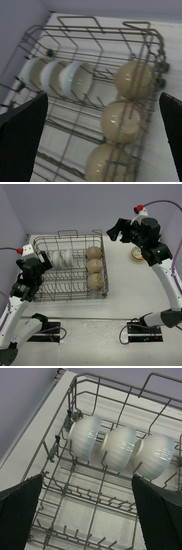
what's the side-to-side gap from the fingers to the beige bowls located at [122, 121]
=> 3.8 centimetres to the right
Determine if the end effector, advanced 20 centimetres along its pointing direction, would still be short of the beige bowls located at [122, 121]. (yes/no)
=> no
